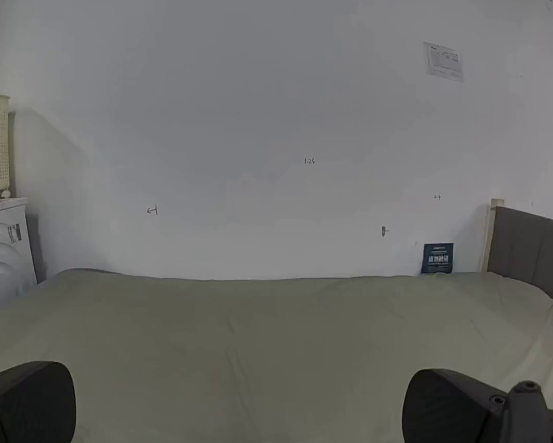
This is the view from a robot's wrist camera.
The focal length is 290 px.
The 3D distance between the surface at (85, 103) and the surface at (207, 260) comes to 35 inches.
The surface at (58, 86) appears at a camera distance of 39 inches.
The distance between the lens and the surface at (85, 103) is 41 inches.
